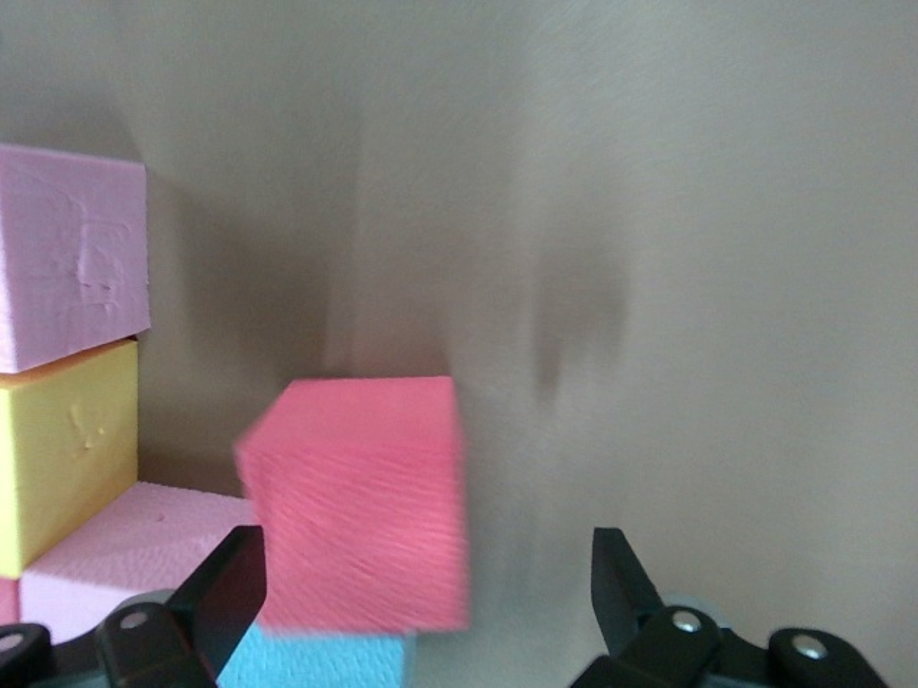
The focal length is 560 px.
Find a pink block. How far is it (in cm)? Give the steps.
Pixel: (72, 208)
Endpoints: (74, 155), (74, 351)
Apparent span = 351 - 155 = 196 px
True span ≈ 5.8 cm
Distance = focal length * true span / apparent span = 560 * 5.8 / 196 = 16.6 cm
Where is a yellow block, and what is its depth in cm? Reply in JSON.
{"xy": [68, 412], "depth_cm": 17.5}
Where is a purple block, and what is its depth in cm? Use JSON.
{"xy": [158, 531], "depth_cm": 19.3}
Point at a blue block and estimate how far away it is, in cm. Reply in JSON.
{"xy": [266, 660], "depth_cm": 17.0}
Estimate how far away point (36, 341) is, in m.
0.154
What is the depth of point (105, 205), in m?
0.177
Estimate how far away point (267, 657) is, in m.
0.169
